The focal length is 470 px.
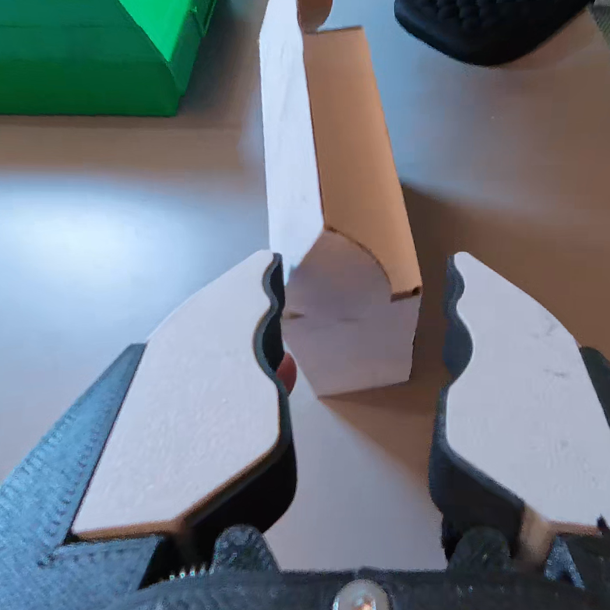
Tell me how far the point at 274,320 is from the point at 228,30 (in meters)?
0.39

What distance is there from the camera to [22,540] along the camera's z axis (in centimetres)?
6.6

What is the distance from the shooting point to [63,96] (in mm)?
359

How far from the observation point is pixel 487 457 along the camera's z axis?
68mm

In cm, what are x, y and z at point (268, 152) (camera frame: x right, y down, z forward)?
(-1.3, -6.5, 20.0)

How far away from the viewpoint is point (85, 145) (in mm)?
363

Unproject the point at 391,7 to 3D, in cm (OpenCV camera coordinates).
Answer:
(8.0, -26.0, 39.3)

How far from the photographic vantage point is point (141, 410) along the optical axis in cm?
8.3

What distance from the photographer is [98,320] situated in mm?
297

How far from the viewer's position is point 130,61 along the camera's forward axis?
316 millimetres

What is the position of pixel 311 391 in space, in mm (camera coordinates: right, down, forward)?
(7, 46, 258)

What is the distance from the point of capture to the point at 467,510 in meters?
0.07

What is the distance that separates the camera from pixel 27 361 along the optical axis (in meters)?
0.29
